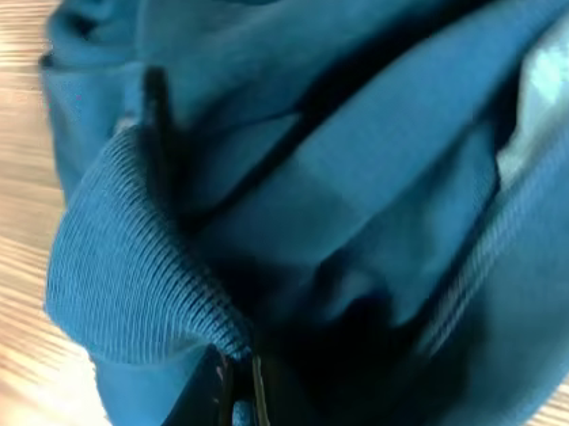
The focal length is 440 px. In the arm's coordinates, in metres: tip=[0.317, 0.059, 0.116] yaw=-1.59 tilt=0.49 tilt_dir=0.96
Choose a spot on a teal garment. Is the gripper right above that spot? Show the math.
Teal garment: pixel (296, 220)
Going straight down, the gripper lands at: (337, 255)
Offset right in the image ≈ -0.013 m
Offset up in the image ≈ 0.014 m
Image right, in the arm's axes = (cos(yaw), sin(yaw)) = (cos(-1.59), sin(-1.59)) = (-0.019, -1.000)
Image up, in the arm's axes = (-sin(yaw), cos(yaw)) = (1.000, -0.019)
Move = offset right × image right + offset up × image up = -0.013 × (-0.019, -1.000) + 0.014 × (1.000, -0.019) = (0.014, 0.013) m
Target = tip + move = (0.317, 0.059) + (0.014, 0.013) = (0.331, 0.072) m
Length of the move = √(0.014² + 0.013²) = 0.019 m
Lined up (within 0.02 m)? 0.019 < 0.02, so yes
